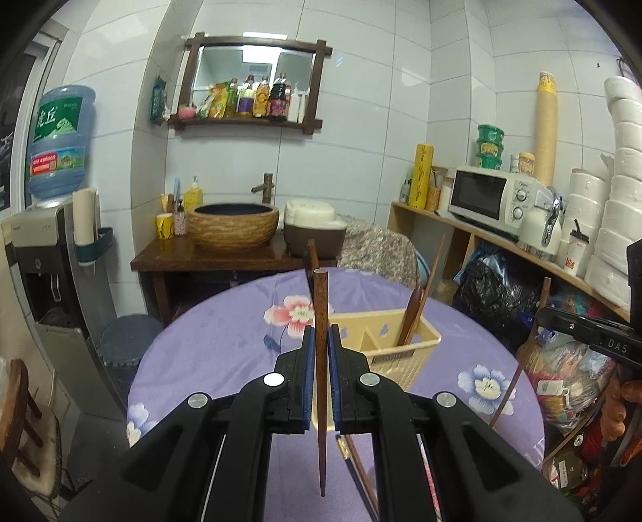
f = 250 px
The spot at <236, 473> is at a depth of 3.9 cm.
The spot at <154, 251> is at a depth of 80.4 cm.
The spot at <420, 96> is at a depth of 117.1 cm.
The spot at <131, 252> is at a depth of 73.3 cm.
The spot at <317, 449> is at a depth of 25.6 cm.
